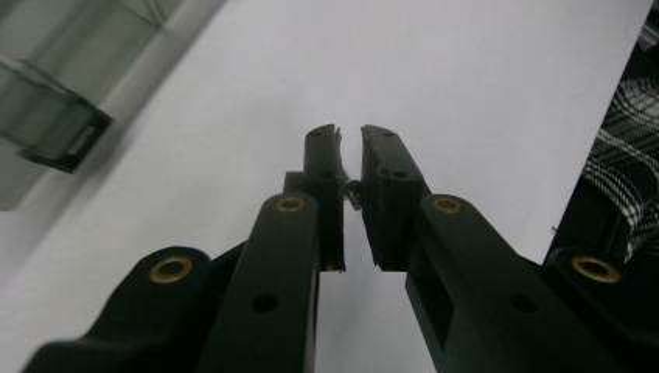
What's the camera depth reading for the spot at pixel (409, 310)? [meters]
Approx. 0.152 m
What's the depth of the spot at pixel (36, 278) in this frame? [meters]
Approx. 0.128 m
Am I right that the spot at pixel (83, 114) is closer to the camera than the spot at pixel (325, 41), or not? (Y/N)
Y
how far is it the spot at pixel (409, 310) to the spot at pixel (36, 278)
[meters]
Approx. 0.152 m
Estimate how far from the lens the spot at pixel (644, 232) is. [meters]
Approx. 0.179 m
